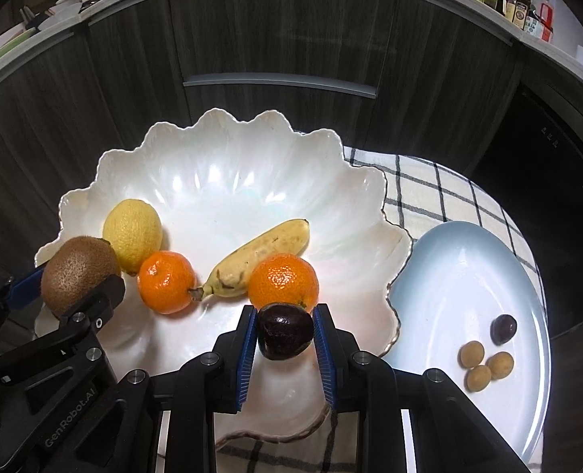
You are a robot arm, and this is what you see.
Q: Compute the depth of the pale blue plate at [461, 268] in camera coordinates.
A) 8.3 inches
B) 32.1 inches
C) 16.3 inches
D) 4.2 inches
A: A) 8.3 inches
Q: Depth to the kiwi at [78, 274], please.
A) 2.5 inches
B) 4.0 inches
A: B) 4.0 inches
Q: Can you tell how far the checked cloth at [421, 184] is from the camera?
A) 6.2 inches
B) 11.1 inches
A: B) 11.1 inches
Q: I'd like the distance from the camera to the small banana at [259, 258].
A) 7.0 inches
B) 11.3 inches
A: A) 7.0 inches
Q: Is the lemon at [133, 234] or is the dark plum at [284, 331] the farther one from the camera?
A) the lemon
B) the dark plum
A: A) the lemon
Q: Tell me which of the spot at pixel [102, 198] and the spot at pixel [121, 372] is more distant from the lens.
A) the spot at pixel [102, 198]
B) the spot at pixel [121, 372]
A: A) the spot at pixel [102, 198]
